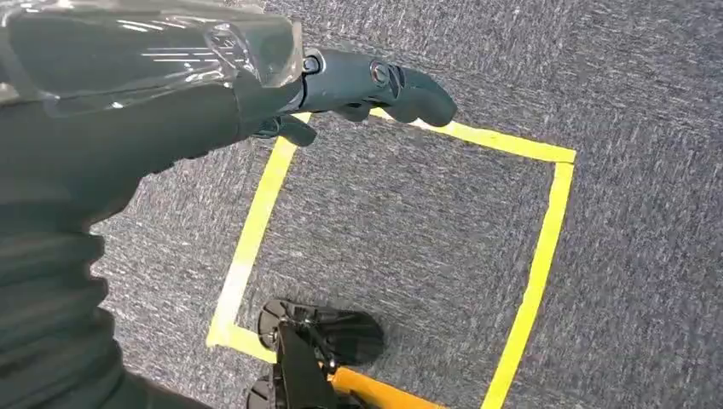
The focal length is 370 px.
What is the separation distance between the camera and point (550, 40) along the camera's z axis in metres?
0.539

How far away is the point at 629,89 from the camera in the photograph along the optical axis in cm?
52.0

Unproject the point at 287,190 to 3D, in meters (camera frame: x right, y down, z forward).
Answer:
(-0.108, -0.024, 0.551)

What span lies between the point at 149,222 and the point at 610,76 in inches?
28.11

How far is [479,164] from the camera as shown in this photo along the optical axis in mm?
528

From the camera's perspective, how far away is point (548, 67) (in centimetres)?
53.5

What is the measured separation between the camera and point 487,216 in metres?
0.518

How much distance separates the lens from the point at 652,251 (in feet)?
1.614

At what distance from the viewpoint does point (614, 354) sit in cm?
48.3

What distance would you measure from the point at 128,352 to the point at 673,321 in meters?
0.759

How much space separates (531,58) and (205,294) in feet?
1.942

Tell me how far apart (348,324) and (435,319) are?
120 mm

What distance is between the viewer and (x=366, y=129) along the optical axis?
550 millimetres

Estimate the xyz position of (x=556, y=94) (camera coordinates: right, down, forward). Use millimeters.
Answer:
(282, -162, 529)

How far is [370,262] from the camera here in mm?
526

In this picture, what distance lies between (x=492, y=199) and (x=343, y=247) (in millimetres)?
221

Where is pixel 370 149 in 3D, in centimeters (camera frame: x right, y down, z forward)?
(1.5, -8.4, 54.6)

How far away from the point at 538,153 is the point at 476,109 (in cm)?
10.8
